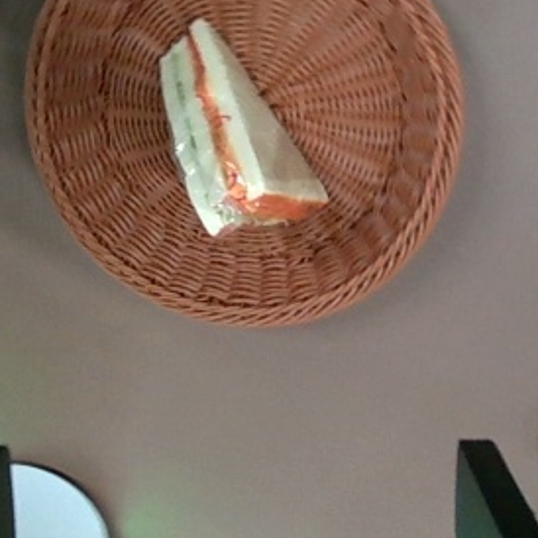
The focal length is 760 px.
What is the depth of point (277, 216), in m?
0.50
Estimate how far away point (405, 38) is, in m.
0.50
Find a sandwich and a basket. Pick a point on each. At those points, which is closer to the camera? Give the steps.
Sandwich: at (232, 132), depth ≈ 46.3 cm
Basket: at (377, 53), depth ≈ 52.3 cm
Compare the depths: 46.3 < 52.3
Answer: sandwich
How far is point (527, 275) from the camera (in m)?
0.57
